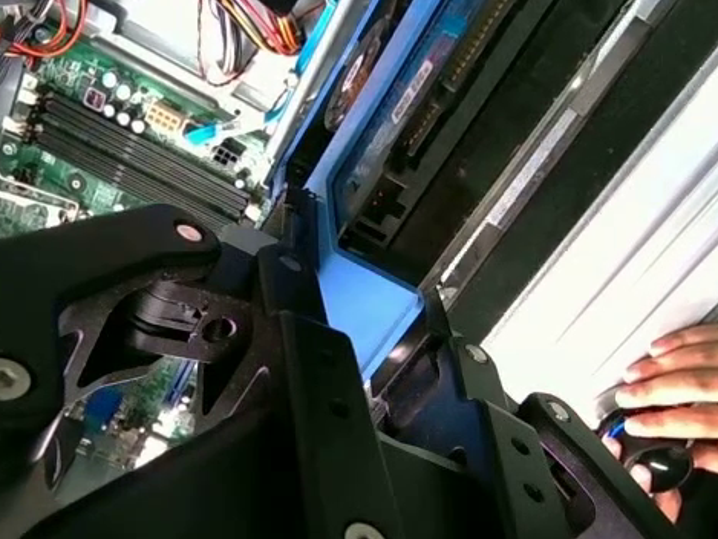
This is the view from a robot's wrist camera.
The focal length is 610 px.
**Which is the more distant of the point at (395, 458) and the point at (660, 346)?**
the point at (660, 346)

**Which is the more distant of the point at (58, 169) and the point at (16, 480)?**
the point at (58, 169)

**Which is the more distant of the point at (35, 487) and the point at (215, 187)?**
the point at (215, 187)

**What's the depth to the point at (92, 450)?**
approximately 404 mm

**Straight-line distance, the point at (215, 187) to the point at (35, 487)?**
approximately 309 mm

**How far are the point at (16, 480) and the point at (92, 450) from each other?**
approximately 384 mm

